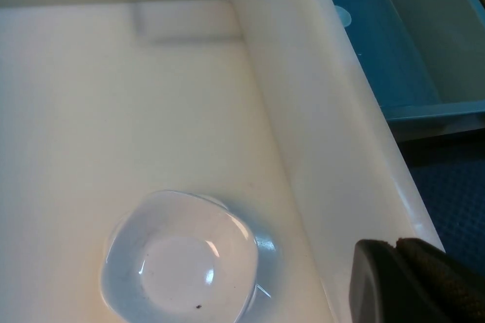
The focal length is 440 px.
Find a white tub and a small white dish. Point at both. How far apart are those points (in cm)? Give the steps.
White tub: at (117, 96), depth ≈ 48.3 cm
Small white dish: at (180, 268), depth ≈ 40.9 cm
Gap across the image ≈ 18.5 cm
Depth gap = 48.3 − 40.9 = 7.4 cm
Total distance = √(gap across the image² + depth gap²) = √(18.5² + 7.4²) = 19.9 cm
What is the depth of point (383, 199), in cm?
32.4
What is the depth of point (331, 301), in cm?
40.9
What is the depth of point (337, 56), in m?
0.37
